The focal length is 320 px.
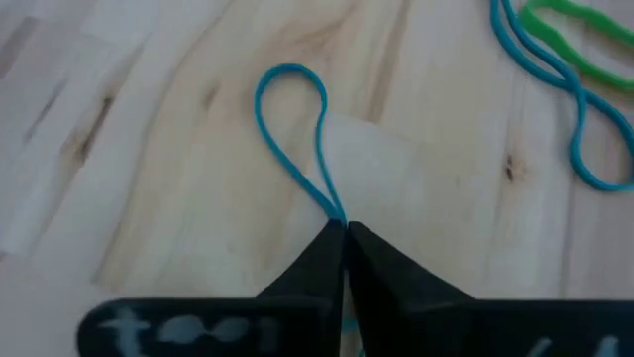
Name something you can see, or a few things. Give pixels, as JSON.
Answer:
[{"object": "blue rubber band", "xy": [295, 129]}]

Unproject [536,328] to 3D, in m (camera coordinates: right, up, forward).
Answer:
(0.025, -0.017, 0.036)

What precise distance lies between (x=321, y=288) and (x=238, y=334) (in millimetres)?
29

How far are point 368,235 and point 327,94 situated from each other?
0.207ft

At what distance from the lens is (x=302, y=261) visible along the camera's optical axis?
77mm

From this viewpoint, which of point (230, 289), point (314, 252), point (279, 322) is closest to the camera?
point (279, 322)

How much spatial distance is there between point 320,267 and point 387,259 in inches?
0.67

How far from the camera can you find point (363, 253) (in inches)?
3.26

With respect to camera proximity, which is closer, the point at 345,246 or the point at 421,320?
the point at 421,320

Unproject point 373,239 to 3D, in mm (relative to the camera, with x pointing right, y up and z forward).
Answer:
(15, -16, 91)

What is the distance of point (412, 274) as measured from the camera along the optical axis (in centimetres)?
6.9

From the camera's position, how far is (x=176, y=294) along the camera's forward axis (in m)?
0.107

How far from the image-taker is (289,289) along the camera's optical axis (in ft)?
0.205

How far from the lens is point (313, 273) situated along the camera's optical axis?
69 millimetres

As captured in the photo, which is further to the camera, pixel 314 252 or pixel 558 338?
pixel 314 252

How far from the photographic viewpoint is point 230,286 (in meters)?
0.109

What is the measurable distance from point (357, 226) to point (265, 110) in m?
0.058

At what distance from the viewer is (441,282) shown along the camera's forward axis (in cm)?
6.6
